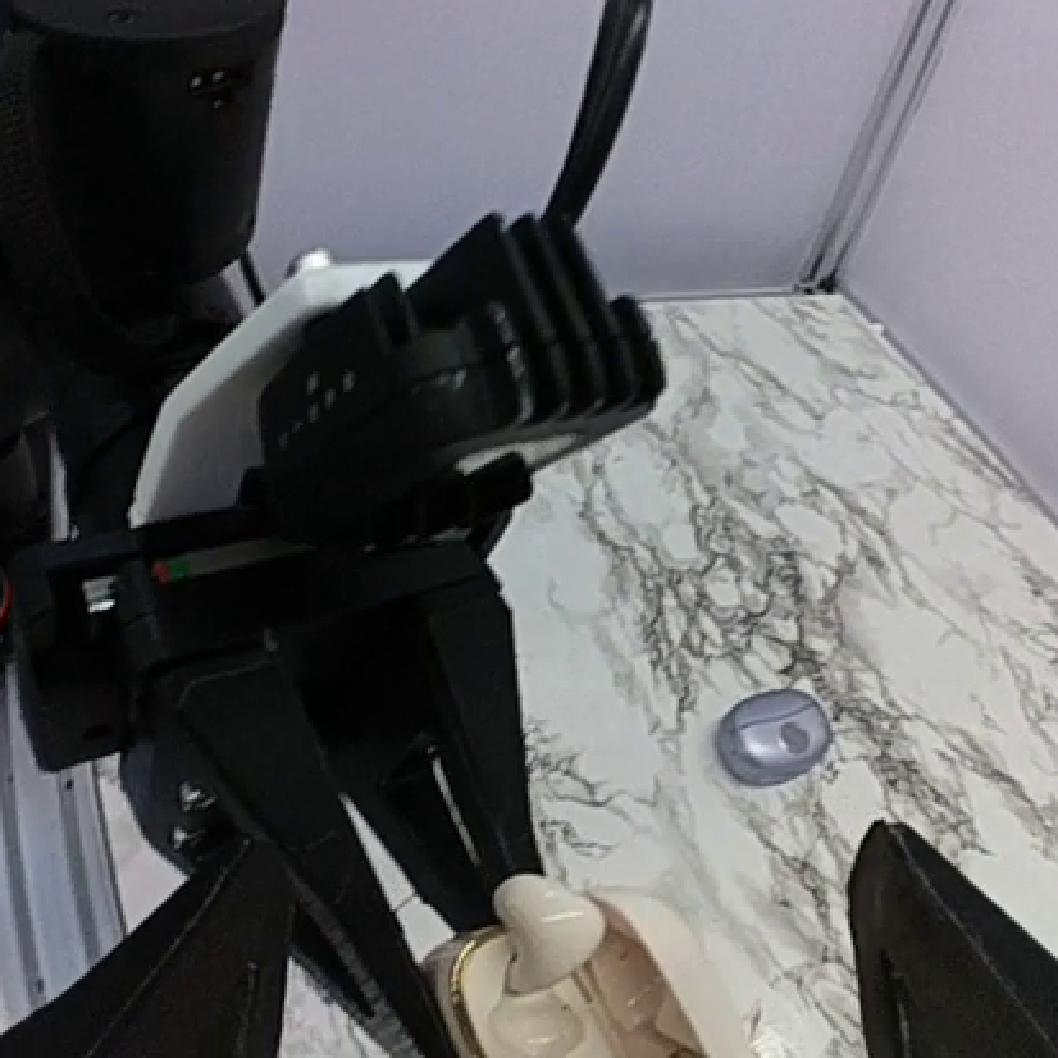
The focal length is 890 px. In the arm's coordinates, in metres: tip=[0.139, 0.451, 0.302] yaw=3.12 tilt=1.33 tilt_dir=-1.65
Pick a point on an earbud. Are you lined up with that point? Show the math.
Earbud: at (554, 928)
Where the gripper would land, going straight down: (513, 975)
Error right in the picture ≈ 0.005 m
Error up in the picture ≈ 0.007 m
Picture right, in the arm's axes = (cos(yaw), sin(yaw)) = (cos(3.12), sin(3.12)) = (-1.000, 0.022)
Picture up, in the arm's axes = (-sin(yaw), cos(yaw)) = (-0.022, -1.000)
Move = error right × picture right + error up × picture up = 0.005 × (-1.000, 0.022) + 0.007 × (-0.022, -1.000) = (-0.005, -0.007) m
Target = tip + move = (0.139, 0.451) + (-0.005, -0.007) = (0.134, 0.444) m
Distance to move = √((-0.005)² + (-0.007)²) = 0.009 m
Lined up (within 0.02 m)? 0.009 < 0.02, so yes
